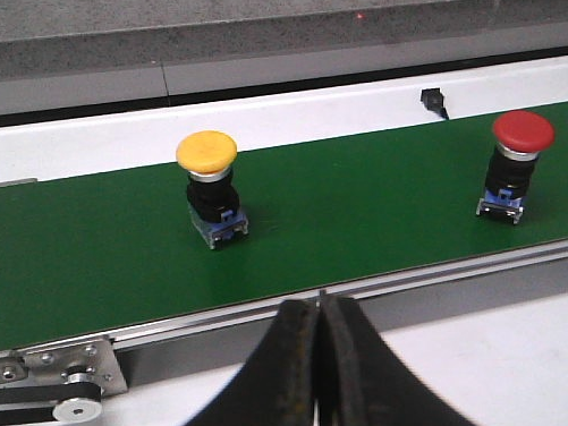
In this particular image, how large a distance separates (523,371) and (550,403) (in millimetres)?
27

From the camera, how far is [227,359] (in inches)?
16.11

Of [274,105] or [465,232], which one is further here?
[274,105]

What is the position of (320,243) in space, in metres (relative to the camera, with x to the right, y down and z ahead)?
(0.025, 0.021, 0.389)

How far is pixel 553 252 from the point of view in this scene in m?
0.39

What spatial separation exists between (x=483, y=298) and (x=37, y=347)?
0.32m

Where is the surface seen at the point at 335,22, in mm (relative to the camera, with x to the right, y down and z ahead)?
(54, -202, 584)

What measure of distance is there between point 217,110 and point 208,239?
27.3 cm

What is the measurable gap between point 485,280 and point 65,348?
31.6 cm

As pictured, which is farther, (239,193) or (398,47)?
(398,47)

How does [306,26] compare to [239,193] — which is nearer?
[239,193]

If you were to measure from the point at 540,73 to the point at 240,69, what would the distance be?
360mm

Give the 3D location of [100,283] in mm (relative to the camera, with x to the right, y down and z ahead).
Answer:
(-119, 46, 372)

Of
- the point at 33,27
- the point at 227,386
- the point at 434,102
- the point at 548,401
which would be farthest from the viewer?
the point at 434,102

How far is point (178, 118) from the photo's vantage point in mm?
611

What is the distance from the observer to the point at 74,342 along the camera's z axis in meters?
0.34

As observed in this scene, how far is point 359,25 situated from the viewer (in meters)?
0.59

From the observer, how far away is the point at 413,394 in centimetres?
7.8

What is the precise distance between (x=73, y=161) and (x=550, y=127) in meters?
0.44

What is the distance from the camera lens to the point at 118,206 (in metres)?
0.42

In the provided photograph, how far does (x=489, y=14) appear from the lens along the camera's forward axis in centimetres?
61.1

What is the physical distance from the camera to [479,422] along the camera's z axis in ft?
1.21

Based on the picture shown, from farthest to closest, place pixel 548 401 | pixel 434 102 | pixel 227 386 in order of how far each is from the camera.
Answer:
1. pixel 434 102
2. pixel 548 401
3. pixel 227 386
